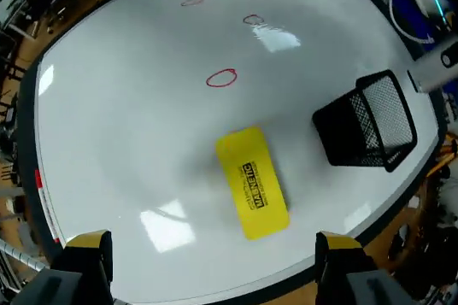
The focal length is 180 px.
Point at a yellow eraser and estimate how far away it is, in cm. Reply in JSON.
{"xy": [242, 150], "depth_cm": 17.5}
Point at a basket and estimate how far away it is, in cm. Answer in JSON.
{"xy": [352, 139], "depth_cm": 13.9}
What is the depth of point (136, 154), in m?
0.21
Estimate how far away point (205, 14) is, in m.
0.21
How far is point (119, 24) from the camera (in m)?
0.22
